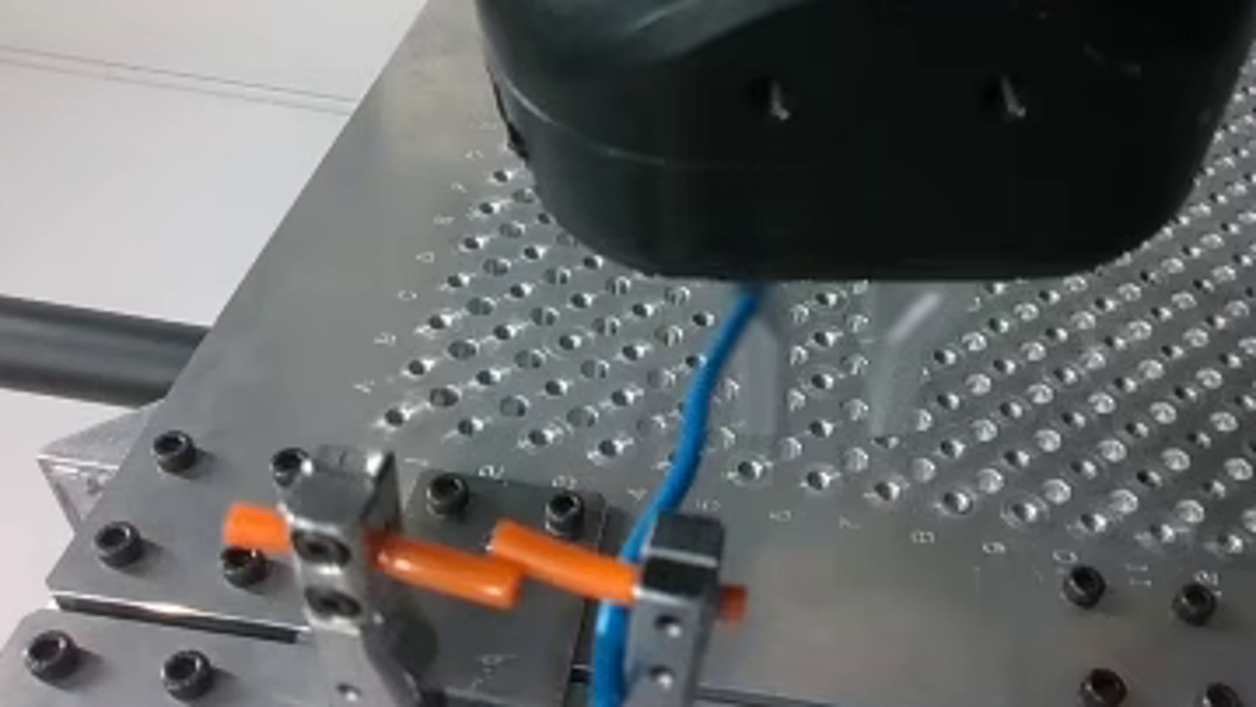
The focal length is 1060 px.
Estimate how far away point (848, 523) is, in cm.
29.6
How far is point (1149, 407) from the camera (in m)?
0.347
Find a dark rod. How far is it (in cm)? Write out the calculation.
Position in the image: (82, 355)
Endpoints: (86, 401), (99, 314)
Apparent size = sqrt((99 - 86)^2 + (401 - 314)^2) = 88 px
True size: about 2.8 cm
Depth = focal length * true size / apparent size = 1060 * 2.8 / 88 = 33.7 cm
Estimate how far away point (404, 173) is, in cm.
38.0
